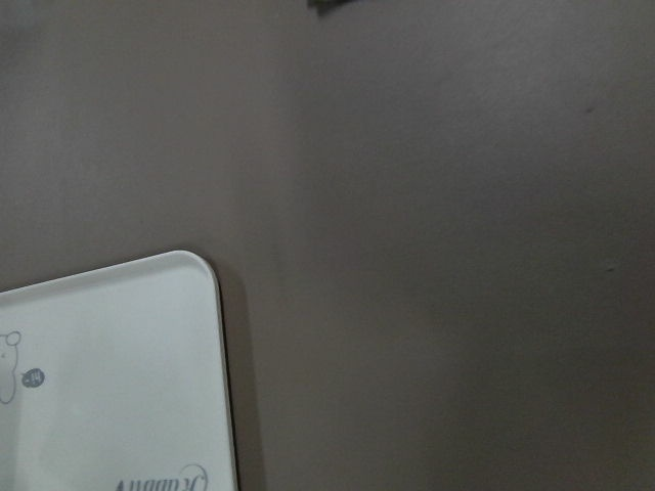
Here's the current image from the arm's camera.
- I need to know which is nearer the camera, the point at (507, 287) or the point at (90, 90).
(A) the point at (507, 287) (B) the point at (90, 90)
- A
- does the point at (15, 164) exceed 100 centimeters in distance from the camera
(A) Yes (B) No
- B
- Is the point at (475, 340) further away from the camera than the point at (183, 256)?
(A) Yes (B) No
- B
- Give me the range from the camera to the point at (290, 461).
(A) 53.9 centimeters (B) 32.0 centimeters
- B
